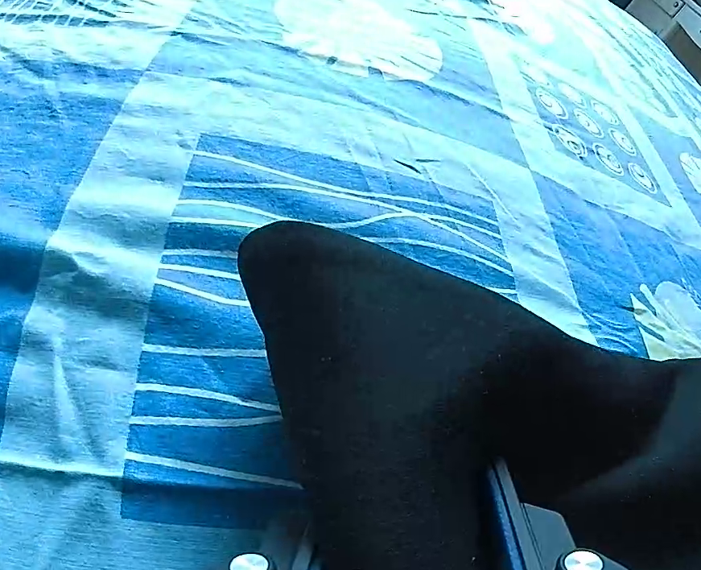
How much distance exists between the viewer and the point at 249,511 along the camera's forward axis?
117 mm

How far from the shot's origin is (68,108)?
18.1 centimetres

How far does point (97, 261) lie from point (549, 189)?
23.9 cm

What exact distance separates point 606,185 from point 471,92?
0.380 feet

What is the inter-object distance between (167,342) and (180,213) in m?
0.051

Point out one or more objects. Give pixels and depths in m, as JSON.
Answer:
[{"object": "blue patterned bed sheet", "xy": [16, 229], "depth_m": 0.141}, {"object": "black pants", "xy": [434, 392], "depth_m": 0.102}]

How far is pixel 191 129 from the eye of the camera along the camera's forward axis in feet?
0.644

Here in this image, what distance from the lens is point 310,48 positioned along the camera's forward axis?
27.2 cm

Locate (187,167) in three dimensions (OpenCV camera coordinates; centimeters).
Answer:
(-6.4, -4.6, 18.2)

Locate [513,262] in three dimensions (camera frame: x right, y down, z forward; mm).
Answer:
(73, -11, 215)

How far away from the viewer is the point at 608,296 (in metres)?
0.231

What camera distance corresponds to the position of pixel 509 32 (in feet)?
1.471

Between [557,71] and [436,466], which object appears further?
[557,71]

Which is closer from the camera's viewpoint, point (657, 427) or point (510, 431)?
point (510, 431)

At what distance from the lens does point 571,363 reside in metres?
0.130

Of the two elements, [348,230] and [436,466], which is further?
[348,230]

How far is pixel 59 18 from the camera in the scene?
8.64 inches

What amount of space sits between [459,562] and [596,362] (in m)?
0.084
